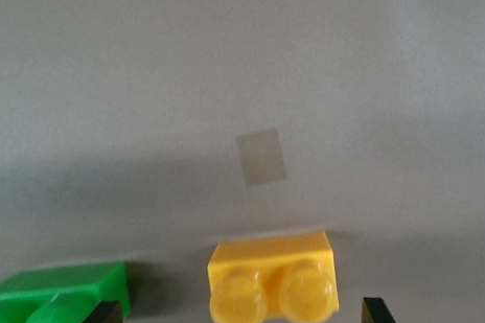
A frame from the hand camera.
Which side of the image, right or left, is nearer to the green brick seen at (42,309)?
Left

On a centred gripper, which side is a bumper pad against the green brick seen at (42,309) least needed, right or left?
Right

